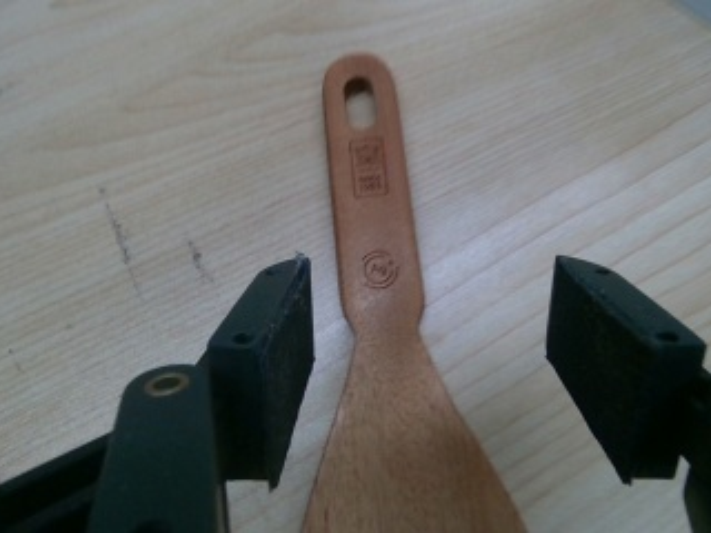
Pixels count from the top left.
- the wooden spatula seen at 383,334 depth: 5.6 inches
- spatial distance the spot at 436,125 to the wooden spatula seen at 383,334: 3.0 inches
- the spot at 301,176 distance from lens: 6.5 inches
- depth margin the spot at 529,47 over the spot at 661,465: 3.9 inches
- the spot at 436,125 distance from lens: 6.5 inches
- the spot at 621,334 vs the spot at 303,236 farther: the spot at 303,236
- the spot at 218,123 depth value: 6.8 inches
